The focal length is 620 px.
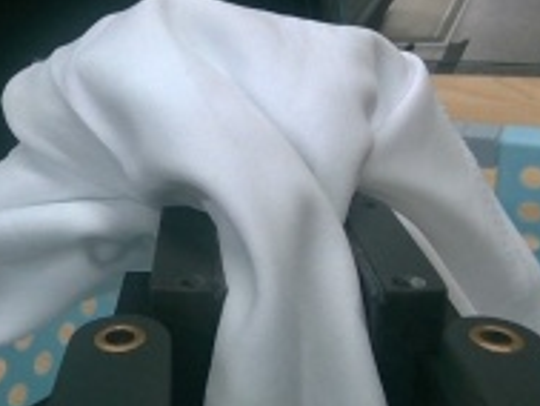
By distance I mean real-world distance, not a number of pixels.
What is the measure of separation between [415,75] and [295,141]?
0.086ft

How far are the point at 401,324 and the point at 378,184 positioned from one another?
2.7 centimetres

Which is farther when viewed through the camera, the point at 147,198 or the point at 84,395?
the point at 147,198

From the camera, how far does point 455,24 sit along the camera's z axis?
5.872 ft

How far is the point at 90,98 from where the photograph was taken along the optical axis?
0.094m

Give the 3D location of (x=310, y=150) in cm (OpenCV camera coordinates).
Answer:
(0.6, -0.8, 9.1)

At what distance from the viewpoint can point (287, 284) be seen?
0.078 m

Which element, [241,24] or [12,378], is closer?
[241,24]

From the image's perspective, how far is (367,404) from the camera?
7.3cm

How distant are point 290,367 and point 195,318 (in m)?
0.013

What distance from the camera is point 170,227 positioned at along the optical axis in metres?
0.086

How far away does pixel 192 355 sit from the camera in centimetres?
7.5

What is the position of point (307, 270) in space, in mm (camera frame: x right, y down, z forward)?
(5, 9, 81)

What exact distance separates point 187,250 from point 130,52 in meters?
0.034

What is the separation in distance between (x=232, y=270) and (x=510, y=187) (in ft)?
0.607

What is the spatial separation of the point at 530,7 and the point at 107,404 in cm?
194.8

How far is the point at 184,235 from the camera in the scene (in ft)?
0.276

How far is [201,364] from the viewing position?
76 mm

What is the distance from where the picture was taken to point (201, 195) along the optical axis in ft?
0.287

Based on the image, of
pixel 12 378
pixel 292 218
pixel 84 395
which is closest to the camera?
pixel 84 395

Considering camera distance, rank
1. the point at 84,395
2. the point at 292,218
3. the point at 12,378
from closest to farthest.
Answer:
the point at 84,395 < the point at 292,218 < the point at 12,378

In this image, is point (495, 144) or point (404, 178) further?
point (495, 144)

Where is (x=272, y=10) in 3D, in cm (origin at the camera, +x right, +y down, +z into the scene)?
(0.4, -43.5, 140.2)
